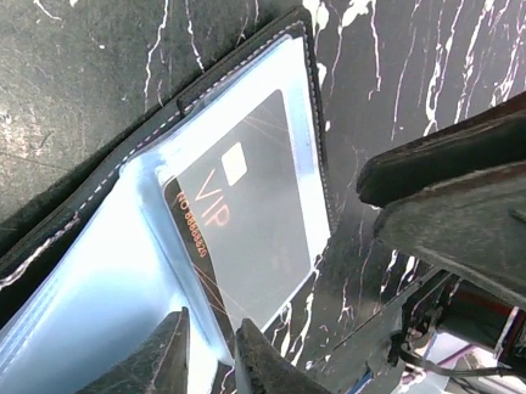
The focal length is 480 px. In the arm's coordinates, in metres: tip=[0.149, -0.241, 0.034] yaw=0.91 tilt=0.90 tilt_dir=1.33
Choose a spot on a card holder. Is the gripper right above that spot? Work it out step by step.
Card holder: pixel (67, 311)
Spot straight below the gripper: (197, 318)
Gap right in the image ≈ -0.041 m
Gap up in the image ≈ 0.025 m
Image right, in the arm's axes = (cos(yaw), sin(yaw)) = (cos(0.91), sin(0.91)) = (0.614, 0.790)
Image up, in the arm's axes = (-sin(yaw), cos(yaw)) = (-0.790, 0.614)
Move = gap right · image right + gap up · image up = -0.041 · (0.614, 0.790) + 0.025 · (-0.790, 0.614) = (-0.045, -0.017) m
Target = tip + move = (0.149, -0.241) + (-0.045, -0.017) = (0.104, -0.258) m
Distance to move = √((-0.045)² + (-0.017)²) = 0.048 m
Lined up (within 0.02 m)? 0.048 ≥ 0.02, so no
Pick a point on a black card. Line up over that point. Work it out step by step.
Black card: pixel (250, 214)
Spot straight below the gripper: (197, 318)
Gap right in the image ≈ 0.027 m
Gap up in the image ≈ 0.027 m
Image right, in the arm's axes = (cos(yaw), sin(yaw)) = (cos(0.91), sin(0.91)) = (0.614, 0.790)
Image up, in the arm's axes = (-sin(yaw), cos(yaw)) = (-0.790, 0.614)
Move = gap right · image right + gap up · image up = 0.027 · (0.614, 0.790) + 0.027 · (-0.790, 0.614) = (-0.005, 0.038) m
Target = tip + move = (0.149, -0.241) + (-0.005, 0.038) = (0.144, -0.203) m
Distance to move = √((-0.005)² + 0.038²) = 0.038 m
Lined up before moving (within 0.02 m)? 0.038 ≥ 0.02, so no
